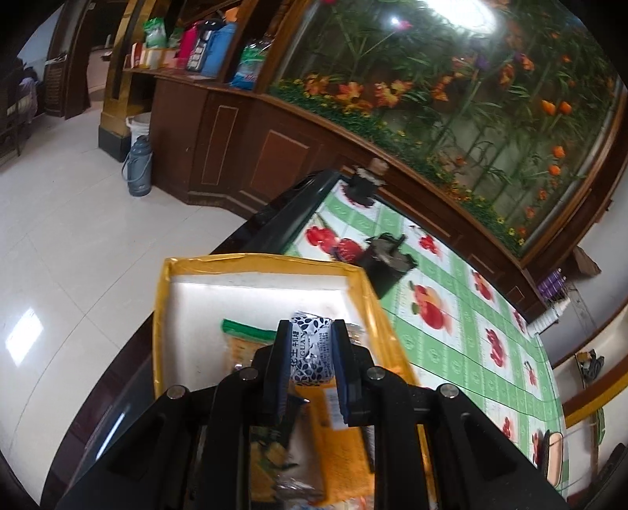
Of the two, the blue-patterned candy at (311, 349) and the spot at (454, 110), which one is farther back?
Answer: the spot at (454, 110)
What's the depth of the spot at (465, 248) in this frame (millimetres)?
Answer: 1164 mm
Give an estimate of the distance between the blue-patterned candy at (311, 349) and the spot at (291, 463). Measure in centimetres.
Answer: 8.0 cm
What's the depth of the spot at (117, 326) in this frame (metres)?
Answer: 0.723 m
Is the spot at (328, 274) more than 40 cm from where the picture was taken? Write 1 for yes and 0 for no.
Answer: 0
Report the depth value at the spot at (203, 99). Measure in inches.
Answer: 34.6 in
